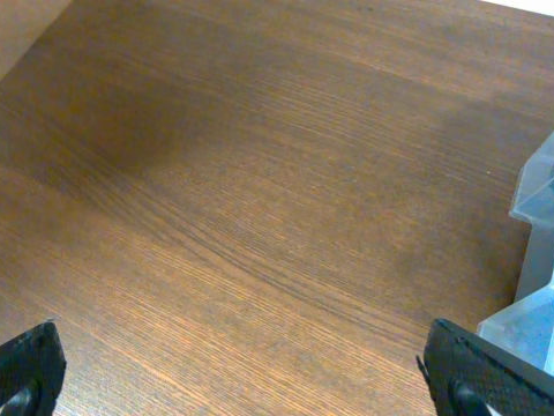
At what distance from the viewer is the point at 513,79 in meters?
0.420

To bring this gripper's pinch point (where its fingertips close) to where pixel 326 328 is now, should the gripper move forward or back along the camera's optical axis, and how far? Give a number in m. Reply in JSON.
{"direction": "forward", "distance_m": 0.224}

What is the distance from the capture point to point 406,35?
0.452 meters

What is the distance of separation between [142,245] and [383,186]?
9.45 inches

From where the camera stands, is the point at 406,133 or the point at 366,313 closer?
the point at 366,313

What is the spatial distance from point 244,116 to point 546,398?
381 millimetres

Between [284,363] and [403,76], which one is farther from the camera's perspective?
[403,76]

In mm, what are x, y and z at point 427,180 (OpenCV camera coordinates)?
(144, -26, 373)

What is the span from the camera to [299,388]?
301 millimetres

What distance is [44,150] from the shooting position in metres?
0.400

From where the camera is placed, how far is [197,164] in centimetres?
38.7

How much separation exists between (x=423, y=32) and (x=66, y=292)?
48.0 cm

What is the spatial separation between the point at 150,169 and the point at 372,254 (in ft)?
0.779

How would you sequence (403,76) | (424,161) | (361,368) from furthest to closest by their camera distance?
(403,76)
(424,161)
(361,368)

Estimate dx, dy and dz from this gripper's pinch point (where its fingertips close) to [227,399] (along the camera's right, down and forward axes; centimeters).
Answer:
(-3.1, 12.0, 20.3)

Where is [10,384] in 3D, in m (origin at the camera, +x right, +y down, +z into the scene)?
(-0.053, 0.035, 0.070)

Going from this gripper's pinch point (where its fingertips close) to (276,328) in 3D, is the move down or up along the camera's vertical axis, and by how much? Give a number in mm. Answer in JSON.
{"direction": "down", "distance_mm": 69}

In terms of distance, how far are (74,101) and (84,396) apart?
323 mm

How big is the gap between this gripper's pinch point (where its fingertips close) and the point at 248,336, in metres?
0.236

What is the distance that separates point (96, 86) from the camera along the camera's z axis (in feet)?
1.431

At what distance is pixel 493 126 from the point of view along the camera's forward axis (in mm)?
397

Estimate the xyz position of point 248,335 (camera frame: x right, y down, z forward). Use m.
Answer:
(-0.025, 0.109, 0.318)

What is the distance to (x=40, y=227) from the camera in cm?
36.3

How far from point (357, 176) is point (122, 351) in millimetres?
271

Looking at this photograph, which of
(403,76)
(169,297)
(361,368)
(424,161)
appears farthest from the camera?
(403,76)

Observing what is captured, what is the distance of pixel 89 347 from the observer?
31.5cm
